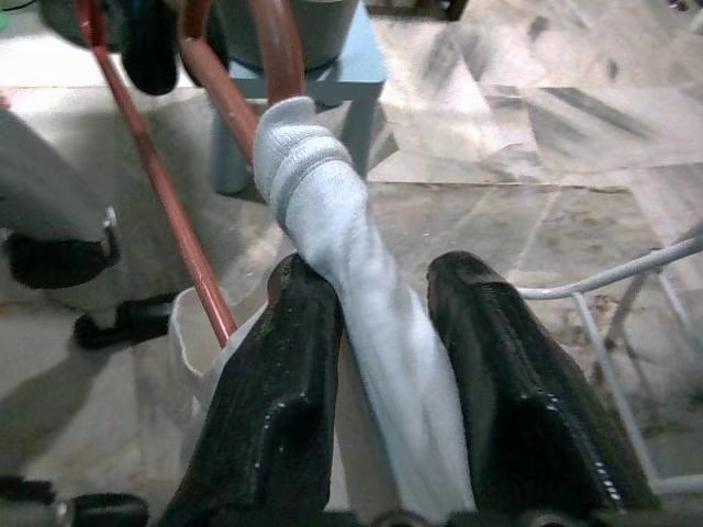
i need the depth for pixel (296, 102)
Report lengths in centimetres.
Roughly 9.3 centimetres.
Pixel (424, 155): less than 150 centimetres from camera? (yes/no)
Yes.
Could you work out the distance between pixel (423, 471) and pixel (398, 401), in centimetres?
Roughly 1.1 centimetres.
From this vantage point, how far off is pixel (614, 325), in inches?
Roughly 39.1 inches.
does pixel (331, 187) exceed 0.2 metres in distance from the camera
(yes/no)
No.
